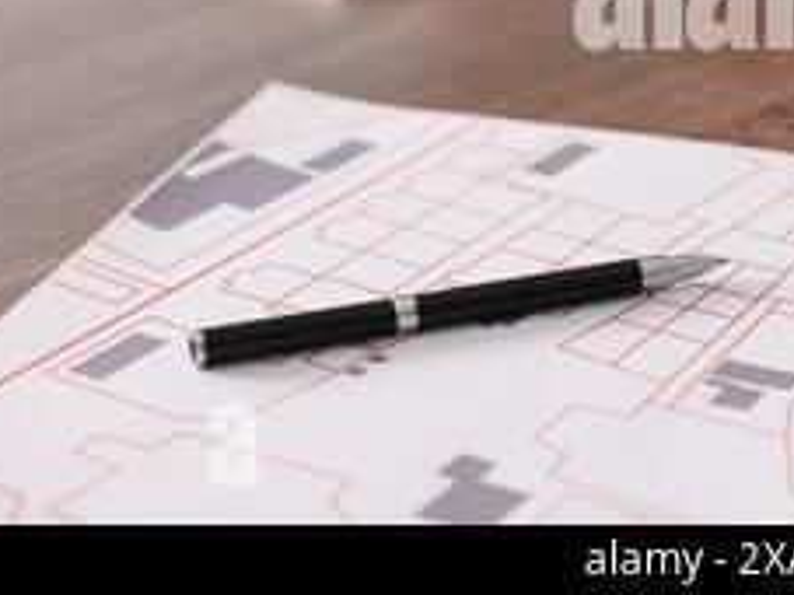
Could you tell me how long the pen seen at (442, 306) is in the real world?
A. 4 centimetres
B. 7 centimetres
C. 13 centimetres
C.
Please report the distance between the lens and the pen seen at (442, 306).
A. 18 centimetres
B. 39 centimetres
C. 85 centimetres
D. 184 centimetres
C.
